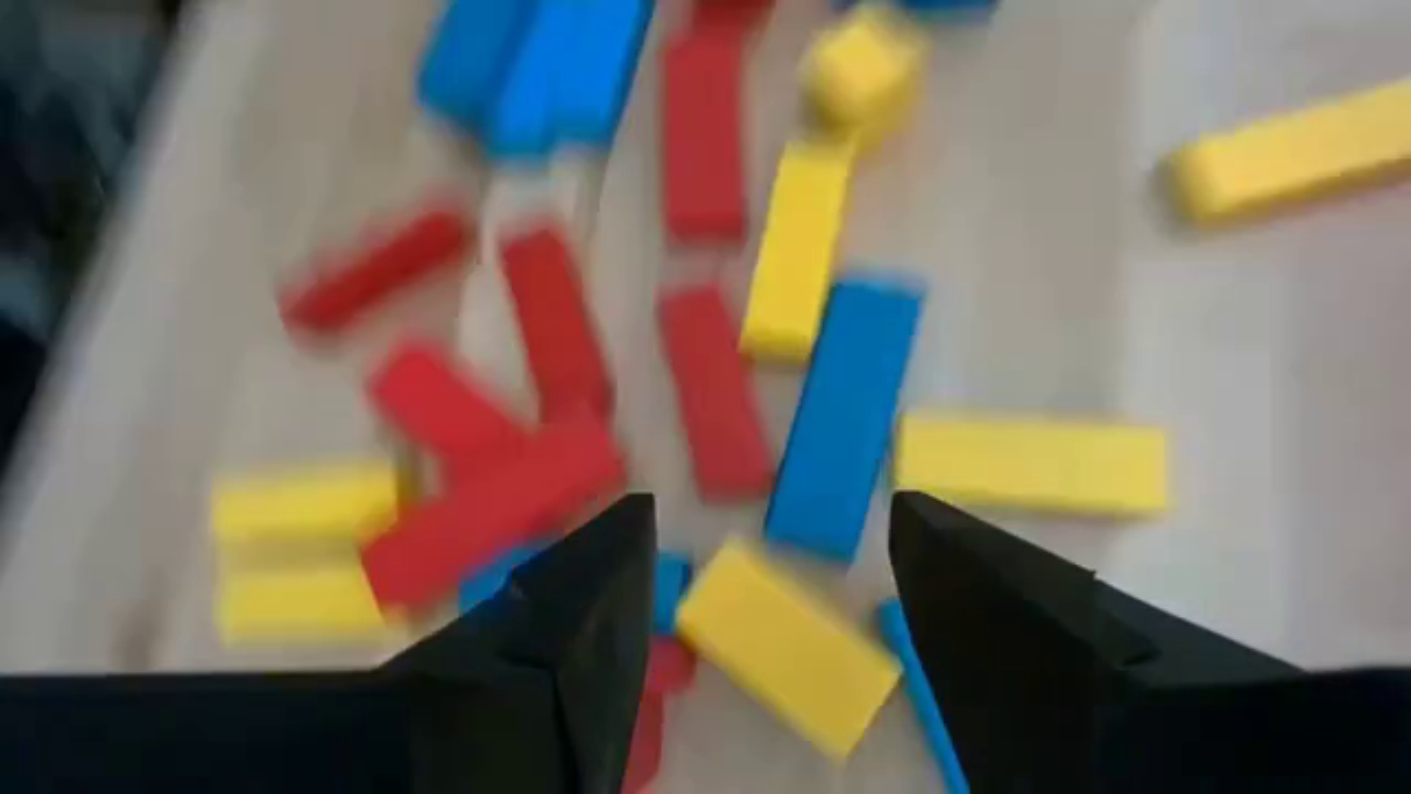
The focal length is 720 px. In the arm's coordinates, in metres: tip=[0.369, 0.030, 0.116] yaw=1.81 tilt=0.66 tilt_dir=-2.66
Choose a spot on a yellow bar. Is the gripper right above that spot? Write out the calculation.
Yellow bar: pixel (320, 503)
Where the gripper would land: (812, 565)
Gap right in the picture ≈ -0.168 m
Gap up in the picture ≈ 0.019 m
Picture right, in the arm's axes = (cos(yaw), sin(yaw)) = (cos(1.81), sin(1.81)) = (-0.237, 0.972)
Picture up, in the arm's axes = (-sin(yaw), cos(yaw)) = (-0.972, -0.237)
Move = gap right × picture right + gap up × picture up = -0.168 × (-0.237, 0.972) + 0.019 × (-0.972, -0.237) = (0.021, -0.168) m
Goal = tip + move = (0.369, 0.030) + (0.021, -0.168) = (0.390, -0.138) m
Distance to move = √(0.021² + (-0.168)²) = 0.169 m
Lined up (within 0.02 m)? 0.169 ≥ 0.02, so no
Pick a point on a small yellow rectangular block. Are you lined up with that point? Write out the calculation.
Small yellow rectangular block: pixel (1330, 146)
Where the gripper would land: (812, 565)
Gap right in the picture ≈ 0.160 m
Gap up in the picture ≈ 0.121 m
Picture right, in the arm's axes = (cos(yaw), sin(yaw)) = (cos(1.81), sin(1.81)) = (-0.237, 0.972)
Picture up, in the arm's axes = (-sin(yaw), cos(yaw)) = (-0.972, -0.237)
Move = gap right × picture right + gap up × picture up = 0.160 × (-0.237, 0.972) + 0.121 × (-0.972, -0.237) = (-0.156, 0.127) m
Goal = tip + move = (0.369, 0.030) + (-0.156, 0.127) = (0.213, 0.157) m
Distance to move = √((-0.156)² + 0.127²) = 0.201 m
Lined up (within 0.02 m)? 0.201 ≥ 0.02, so no
